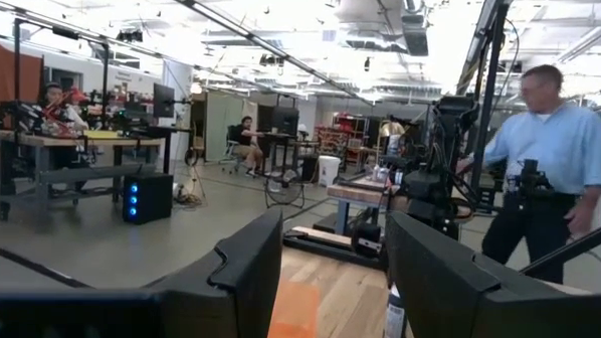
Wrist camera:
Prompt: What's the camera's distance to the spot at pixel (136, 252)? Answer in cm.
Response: 261.2 centimetres

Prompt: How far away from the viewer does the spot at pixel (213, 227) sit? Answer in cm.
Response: 332.8 centimetres

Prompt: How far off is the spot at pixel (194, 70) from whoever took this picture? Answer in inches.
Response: 213.5 inches

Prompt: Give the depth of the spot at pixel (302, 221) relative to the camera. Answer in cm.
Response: 368.7 centimetres

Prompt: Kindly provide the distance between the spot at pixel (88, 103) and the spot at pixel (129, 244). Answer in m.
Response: 1.778 metres

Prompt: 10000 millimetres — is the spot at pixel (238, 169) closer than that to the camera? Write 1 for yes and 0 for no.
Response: 1

